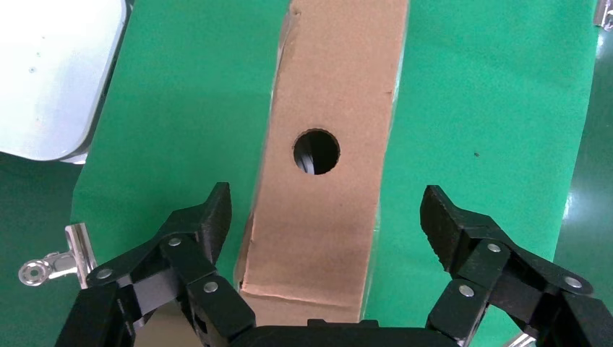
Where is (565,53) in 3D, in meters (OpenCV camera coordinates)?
(0.337, -0.162, 0.409)

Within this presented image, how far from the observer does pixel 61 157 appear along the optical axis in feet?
1.150

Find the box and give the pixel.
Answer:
(329, 144)

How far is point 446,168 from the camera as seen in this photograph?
0.393 metres

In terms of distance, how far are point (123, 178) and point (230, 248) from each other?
145 millimetres

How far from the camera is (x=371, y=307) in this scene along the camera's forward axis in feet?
1.258

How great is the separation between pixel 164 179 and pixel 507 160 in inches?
16.58

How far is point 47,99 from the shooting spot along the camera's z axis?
1.160 feet

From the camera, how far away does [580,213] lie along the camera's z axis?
0.409m

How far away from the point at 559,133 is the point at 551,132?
0.034ft

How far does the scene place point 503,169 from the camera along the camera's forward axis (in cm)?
39.9

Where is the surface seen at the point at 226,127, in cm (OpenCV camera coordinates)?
(-9.5, -5.8, 36.7)

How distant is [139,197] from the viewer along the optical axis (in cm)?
35.7

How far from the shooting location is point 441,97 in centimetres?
39.3

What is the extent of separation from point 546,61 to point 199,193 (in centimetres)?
46.9
